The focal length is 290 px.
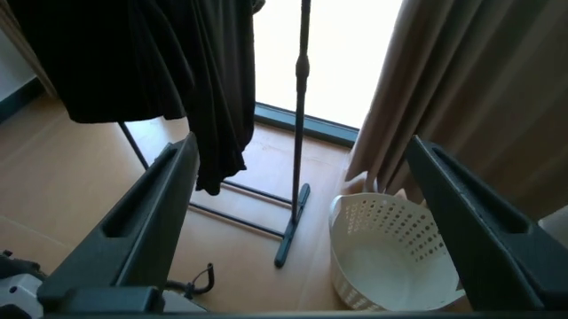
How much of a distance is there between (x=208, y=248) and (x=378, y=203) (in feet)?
2.364

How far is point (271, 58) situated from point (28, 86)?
1472 millimetres

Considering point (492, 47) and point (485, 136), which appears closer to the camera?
point (492, 47)

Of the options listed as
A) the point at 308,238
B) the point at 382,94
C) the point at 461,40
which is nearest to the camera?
the point at 461,40

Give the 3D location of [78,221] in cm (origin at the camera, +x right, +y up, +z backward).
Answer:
(-90.1, -26.7, -124.1)

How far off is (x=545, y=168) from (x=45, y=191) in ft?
6.986

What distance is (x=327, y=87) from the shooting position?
152.2cm

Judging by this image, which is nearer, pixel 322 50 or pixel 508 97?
pixel 508 97

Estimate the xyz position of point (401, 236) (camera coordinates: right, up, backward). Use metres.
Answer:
(0.473, -0.303, -1.137)

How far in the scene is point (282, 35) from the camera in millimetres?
1326

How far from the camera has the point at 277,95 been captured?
1638 millimetres

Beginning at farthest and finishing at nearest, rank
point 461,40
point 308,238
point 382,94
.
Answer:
point 308,238
point 382,94
point 461,40

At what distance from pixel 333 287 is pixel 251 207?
47.1cm

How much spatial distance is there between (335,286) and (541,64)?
953mm

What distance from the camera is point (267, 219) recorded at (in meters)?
1.247

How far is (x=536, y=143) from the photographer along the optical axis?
1.056 m

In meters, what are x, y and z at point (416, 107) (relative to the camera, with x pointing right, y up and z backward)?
(0.466, 0.185, -0.993)

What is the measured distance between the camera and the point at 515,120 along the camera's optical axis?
99.1 cm

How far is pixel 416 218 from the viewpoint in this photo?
3.418 feet

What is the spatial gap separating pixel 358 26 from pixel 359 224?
2.745 ft

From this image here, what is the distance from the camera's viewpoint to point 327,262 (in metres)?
1.144

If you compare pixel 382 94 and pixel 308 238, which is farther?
pixel 308 238

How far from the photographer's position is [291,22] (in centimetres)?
125.6
